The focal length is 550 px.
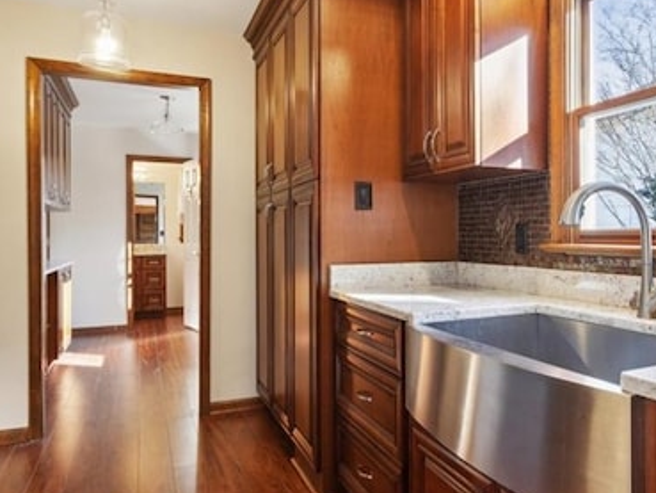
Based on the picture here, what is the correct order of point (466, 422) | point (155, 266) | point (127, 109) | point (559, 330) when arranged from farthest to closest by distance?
point (155, 266) > point (127, 109) > point (559, 330) > point (466, 422)

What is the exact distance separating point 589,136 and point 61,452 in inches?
119

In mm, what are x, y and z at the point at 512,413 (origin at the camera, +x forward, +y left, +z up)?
(1119, -394, -356)

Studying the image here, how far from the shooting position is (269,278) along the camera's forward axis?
3.34 meters

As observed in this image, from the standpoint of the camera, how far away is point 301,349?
8.55ft

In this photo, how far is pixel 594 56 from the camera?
195 cm

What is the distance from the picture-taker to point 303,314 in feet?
8.42

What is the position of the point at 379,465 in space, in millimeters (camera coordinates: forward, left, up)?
(1926, -189, -766)

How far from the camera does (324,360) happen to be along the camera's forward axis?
237 centimetres

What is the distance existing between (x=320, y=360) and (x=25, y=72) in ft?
8.10

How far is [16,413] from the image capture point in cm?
337

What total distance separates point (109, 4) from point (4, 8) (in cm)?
57

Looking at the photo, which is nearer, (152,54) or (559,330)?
(559,330)

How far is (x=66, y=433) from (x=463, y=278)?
2.46 meters

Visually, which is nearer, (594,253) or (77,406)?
(594,253)

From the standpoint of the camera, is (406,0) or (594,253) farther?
(406,0)

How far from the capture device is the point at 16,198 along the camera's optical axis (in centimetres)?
341

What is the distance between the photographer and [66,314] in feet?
19.1

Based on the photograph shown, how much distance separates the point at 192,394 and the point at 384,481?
2524 millimetres

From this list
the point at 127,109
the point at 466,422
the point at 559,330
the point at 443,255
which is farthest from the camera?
the point at 127,109

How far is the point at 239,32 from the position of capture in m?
3.73

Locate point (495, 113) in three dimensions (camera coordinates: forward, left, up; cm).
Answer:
(196, -62, 50)

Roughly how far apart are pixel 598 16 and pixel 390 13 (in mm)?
913
